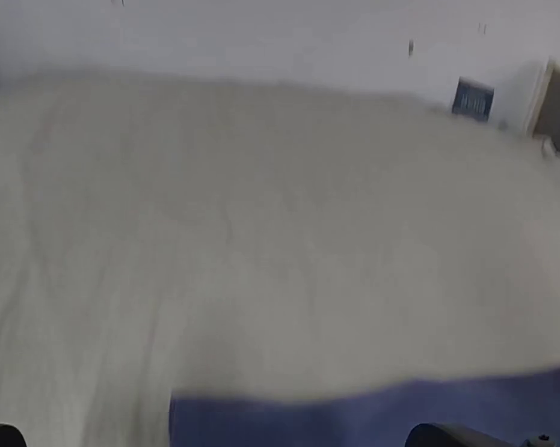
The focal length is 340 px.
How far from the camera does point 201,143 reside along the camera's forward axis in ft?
1.823

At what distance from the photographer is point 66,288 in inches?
11.09

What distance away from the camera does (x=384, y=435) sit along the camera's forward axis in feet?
0.751

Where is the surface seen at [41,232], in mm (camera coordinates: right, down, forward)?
(-279, 5, 334)

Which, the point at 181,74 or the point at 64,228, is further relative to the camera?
the point at 181,74

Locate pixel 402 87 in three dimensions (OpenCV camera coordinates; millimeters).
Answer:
(449, -489, 1139)

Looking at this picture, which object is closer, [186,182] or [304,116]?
[186,182]

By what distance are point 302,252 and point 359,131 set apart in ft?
1.451

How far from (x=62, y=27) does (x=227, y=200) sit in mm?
1060

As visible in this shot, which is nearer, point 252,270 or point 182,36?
point 252,270

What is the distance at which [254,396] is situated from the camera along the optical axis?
0.239m

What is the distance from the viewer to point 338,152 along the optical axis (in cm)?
60.7

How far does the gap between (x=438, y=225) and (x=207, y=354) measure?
0.379 metres

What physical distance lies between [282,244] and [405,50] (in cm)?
102.4

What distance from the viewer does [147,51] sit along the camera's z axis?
3.313ft

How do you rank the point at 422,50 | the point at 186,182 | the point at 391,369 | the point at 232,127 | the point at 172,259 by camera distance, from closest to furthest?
the point at 391,369, the point at 172,259, the point at 186,182, the point at 232,127, the point at 422,50

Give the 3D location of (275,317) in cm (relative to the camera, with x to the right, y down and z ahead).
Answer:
(-0.3, 8.5, 30.4)

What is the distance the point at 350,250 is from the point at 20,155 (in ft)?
1.810

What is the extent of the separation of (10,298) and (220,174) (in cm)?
31.9

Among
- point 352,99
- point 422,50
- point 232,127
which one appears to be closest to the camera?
point 232,127

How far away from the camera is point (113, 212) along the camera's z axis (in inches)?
15.03

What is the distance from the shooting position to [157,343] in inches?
10.21

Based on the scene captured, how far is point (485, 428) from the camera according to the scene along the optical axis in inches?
9.47
